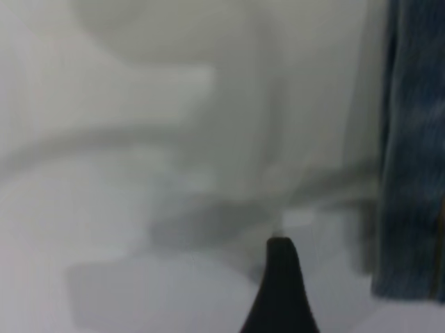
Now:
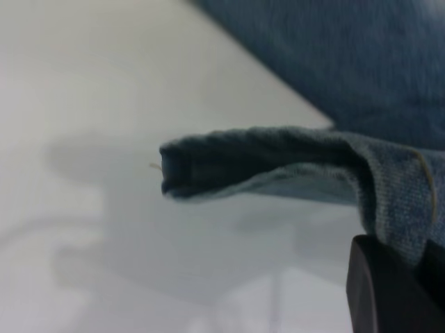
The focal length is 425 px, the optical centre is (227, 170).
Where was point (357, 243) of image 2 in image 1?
on the gripper
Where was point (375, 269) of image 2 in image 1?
on the gripper
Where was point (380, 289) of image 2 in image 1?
on the gripper
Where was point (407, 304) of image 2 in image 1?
on the gripper
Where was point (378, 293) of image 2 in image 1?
on the gripper
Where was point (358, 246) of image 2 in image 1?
on the gripper
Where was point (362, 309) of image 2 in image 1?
on the gripper
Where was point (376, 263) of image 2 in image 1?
on the gripper
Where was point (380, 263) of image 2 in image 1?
on the gripper
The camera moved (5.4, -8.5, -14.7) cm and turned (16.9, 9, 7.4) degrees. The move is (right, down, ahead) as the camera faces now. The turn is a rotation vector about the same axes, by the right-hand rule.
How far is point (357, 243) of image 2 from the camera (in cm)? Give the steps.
Same point in image 1: it moves with the camera, so can't triangulate
Estimated depth ≈ 12.1 cm
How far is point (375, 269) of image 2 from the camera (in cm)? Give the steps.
Same point in image 1: it moves with the camera, so can't triangulate
Estimated depth ≈ 10.5 cm
